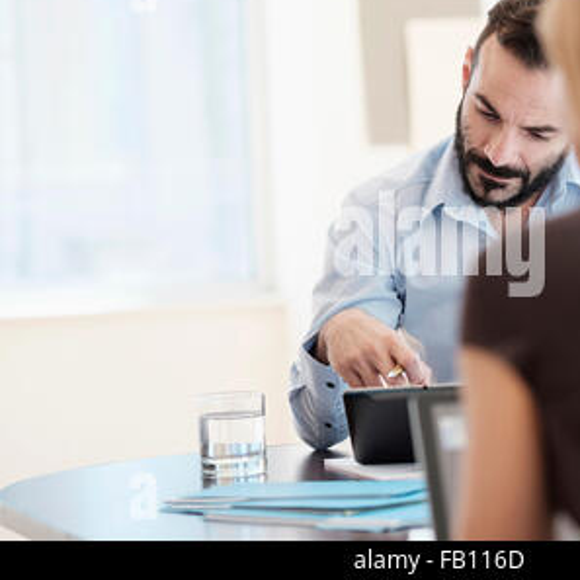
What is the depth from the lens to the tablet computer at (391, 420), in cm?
219.1
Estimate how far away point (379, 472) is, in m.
2.176
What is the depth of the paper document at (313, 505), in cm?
199.1
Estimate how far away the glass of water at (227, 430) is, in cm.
225.2
